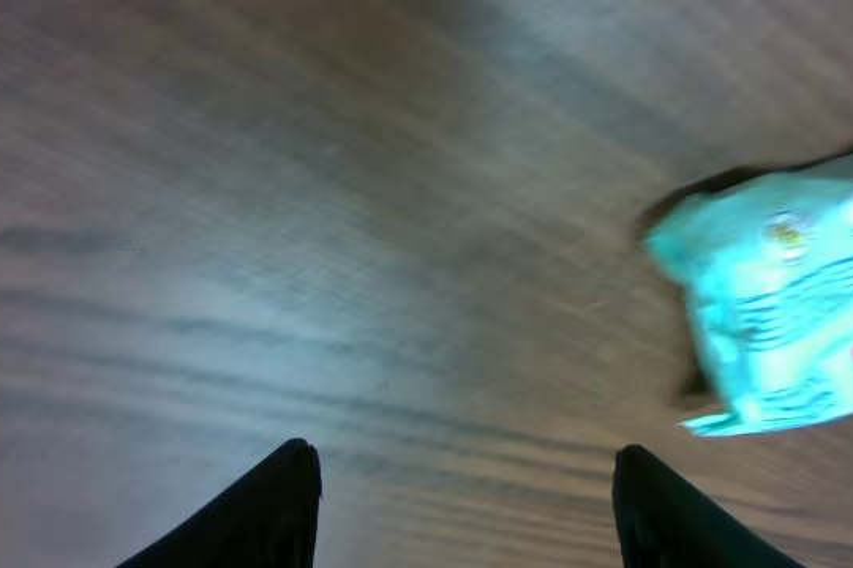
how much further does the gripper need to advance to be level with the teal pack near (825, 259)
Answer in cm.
Close to 5.6 centimeters.
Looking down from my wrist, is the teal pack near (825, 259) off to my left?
no
